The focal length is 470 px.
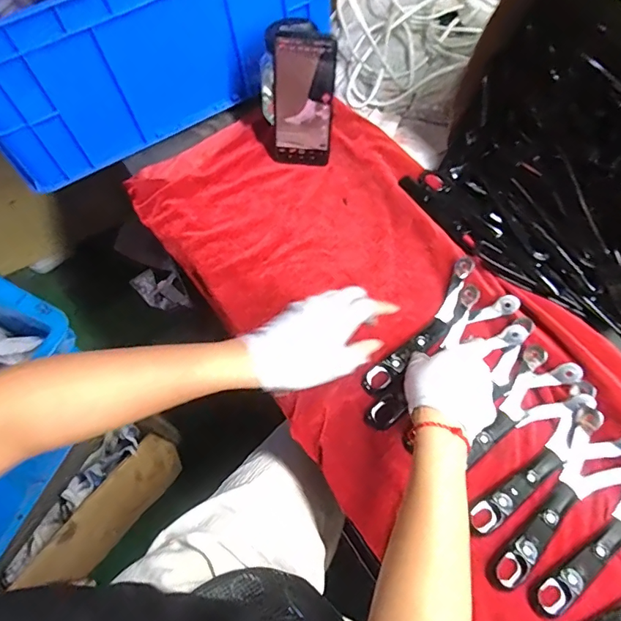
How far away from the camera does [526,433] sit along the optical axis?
0.504 m

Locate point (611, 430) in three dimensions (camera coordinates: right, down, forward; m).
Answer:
(0.314, 0.126, 0.486)

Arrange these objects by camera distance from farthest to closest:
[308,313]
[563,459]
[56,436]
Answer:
[563,459], [308,313], [56,436]

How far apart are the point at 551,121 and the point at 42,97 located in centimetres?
61.3

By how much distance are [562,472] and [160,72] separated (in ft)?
2.245

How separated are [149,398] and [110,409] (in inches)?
1.19

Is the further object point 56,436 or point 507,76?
point 507,76

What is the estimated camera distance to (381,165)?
64.3cm

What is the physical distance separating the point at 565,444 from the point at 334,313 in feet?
0.954

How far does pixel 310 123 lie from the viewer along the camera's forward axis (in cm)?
61.8

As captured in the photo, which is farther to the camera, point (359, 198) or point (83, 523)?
point (83, 523)

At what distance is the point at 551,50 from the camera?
53.6 centimetres

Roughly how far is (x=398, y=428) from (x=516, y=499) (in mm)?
133

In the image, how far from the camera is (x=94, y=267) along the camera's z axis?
1389 millimetres

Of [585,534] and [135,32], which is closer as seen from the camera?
[585,534]

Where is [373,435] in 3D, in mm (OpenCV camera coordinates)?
(68, 135, 502)

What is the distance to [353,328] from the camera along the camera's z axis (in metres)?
0.436

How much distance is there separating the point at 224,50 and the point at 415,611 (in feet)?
2.211

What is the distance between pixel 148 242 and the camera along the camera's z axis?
126.1 centimetres

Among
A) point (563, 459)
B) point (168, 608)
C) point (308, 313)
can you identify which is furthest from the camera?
point (563, 459)

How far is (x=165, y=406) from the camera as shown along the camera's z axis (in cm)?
39.6

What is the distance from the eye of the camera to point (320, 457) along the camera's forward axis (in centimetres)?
50.3

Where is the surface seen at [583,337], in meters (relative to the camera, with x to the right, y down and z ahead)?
(0.316, 0.032, 0.538)
